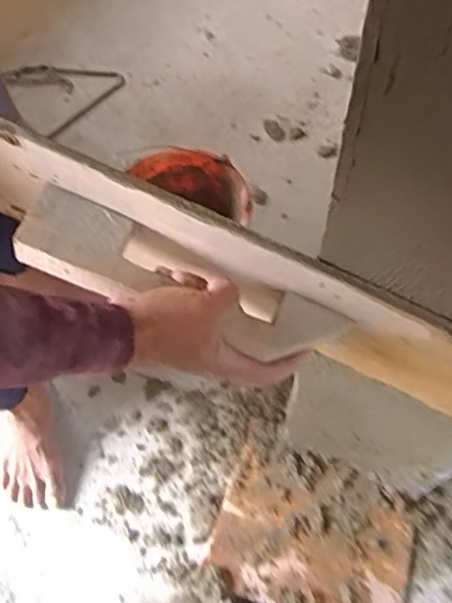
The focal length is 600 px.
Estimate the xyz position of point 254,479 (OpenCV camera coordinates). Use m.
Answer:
(0.044, 0.273, 0.962)

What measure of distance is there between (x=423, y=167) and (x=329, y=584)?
30.08 inches

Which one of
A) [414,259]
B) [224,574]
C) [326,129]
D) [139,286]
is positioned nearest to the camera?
[414,259]

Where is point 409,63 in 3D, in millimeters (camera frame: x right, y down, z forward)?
(78, -102, 250)

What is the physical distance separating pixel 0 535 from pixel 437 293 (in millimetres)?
812

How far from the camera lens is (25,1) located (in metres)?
1.504

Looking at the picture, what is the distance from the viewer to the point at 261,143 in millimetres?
1249

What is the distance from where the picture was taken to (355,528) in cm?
93.7

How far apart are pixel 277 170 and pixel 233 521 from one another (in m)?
0.669

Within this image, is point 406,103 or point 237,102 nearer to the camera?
point 406,103

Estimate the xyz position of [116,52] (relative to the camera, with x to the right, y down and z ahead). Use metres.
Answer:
(-0.254, -0.581, 1.365)

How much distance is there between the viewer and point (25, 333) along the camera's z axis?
0.378 meters

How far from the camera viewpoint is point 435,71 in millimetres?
248

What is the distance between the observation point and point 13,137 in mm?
419

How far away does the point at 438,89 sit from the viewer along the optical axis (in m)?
0.256

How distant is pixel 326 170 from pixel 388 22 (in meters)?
1.000

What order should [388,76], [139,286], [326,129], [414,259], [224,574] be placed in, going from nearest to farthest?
[388,76] < [414,259] < [139,286] < [224,574] < [326,129]

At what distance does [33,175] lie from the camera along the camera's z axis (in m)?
0.461

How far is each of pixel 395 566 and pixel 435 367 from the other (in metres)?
0.553

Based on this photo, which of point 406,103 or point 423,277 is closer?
point 406,103

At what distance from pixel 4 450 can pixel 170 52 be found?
3.008 feet

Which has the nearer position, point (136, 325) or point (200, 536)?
point (136, 325)

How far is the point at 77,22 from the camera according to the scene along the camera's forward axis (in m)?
1.448
